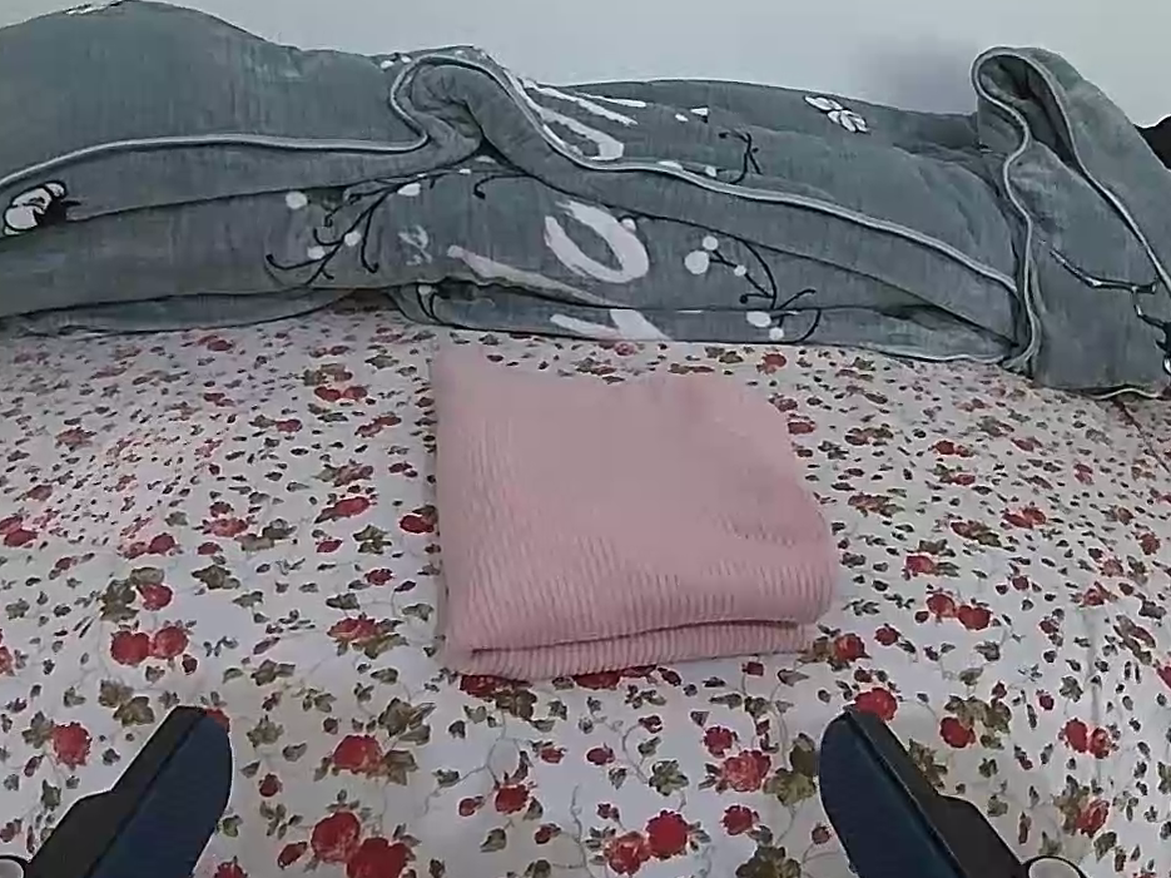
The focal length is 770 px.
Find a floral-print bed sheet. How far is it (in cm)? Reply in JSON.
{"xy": [38, 586], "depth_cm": 37.0}
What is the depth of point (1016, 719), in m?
0.315
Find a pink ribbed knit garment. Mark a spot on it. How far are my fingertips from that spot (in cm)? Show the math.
Where the fingertips would meet: at (522, 704), depth ≈ 13.1 cm
Pink ribbed knit garment: at (633, 511), depth ≈ 36.4 cm
Ahead = object depth - fingertip depth = 36.4 - 13.1 = 23.3 cm
Right of the fingertips ≈ 5.2 cm
Down from the fingertips ≈ -3.1 cm
Straight-line distance = √(ahead² + right² + down²) = √(23.3² + 5.2² + (-3.1)²) = 24.1 cm
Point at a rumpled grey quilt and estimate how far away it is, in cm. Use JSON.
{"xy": [338, 185], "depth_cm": 63.1}
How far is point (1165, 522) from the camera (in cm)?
46.3
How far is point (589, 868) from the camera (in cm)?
27.3
